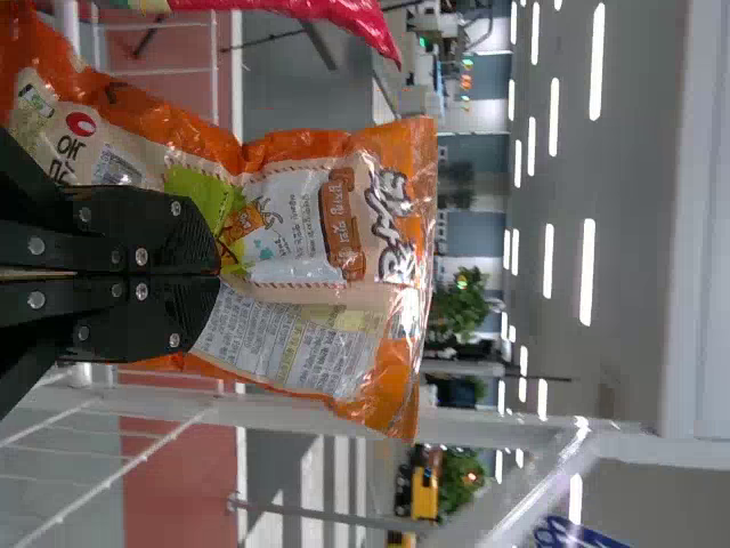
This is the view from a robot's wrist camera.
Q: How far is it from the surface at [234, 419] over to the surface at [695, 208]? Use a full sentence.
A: Between the surface at [234, 419] and the surface at [695, 208], the distance is 26.5cm.
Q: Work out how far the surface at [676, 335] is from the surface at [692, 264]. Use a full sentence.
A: The distance from the surface at [676, 335] to the surface at [692, 264] is 3.5cm.
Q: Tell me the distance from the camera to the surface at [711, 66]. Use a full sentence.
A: The distance between the lens and the surface at [711, 66] is 20.5cm.
